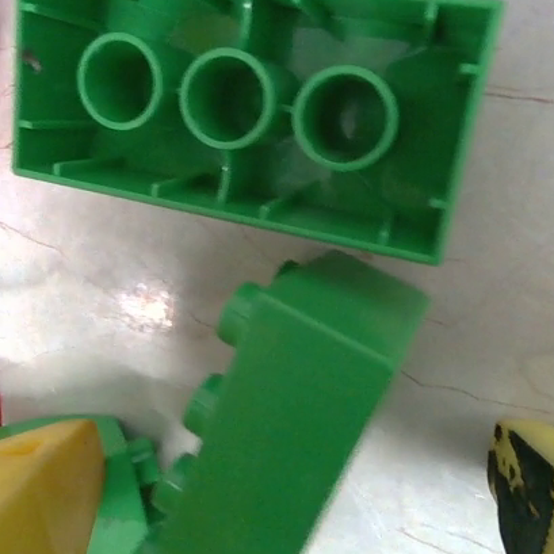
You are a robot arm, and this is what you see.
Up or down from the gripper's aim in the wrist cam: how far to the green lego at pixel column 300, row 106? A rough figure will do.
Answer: Up: 6 cm.
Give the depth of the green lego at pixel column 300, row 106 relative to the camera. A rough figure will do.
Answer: 7 cm.
